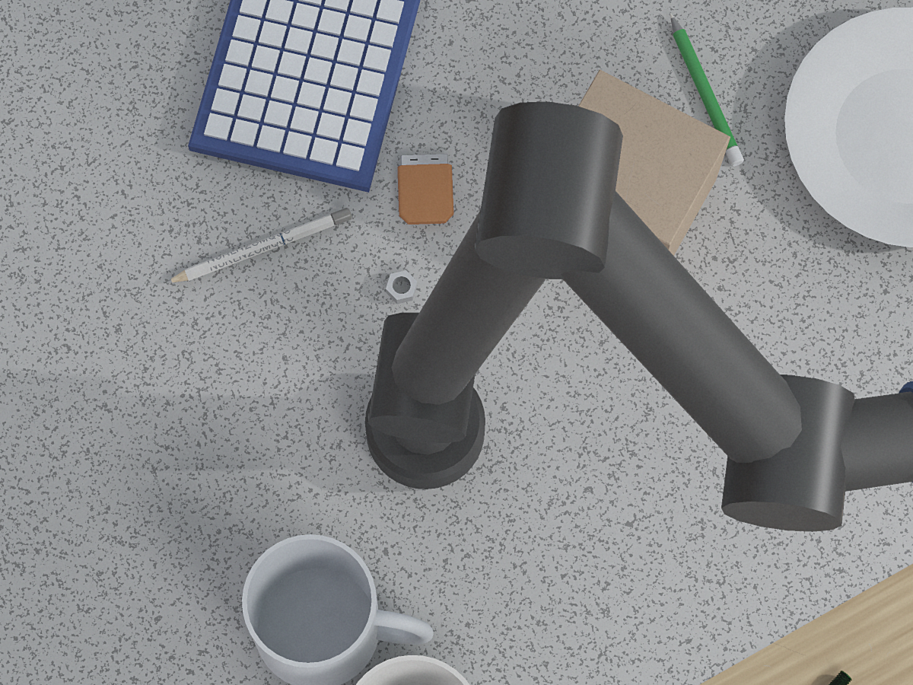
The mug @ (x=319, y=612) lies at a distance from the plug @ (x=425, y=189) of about 0.3 meters.
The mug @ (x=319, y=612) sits 1.6 meters from the camera.
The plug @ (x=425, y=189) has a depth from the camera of 1.7 meters.
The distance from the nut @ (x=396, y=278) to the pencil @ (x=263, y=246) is 0.1 meters.
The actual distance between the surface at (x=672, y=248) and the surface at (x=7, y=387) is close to 0.5 meters.
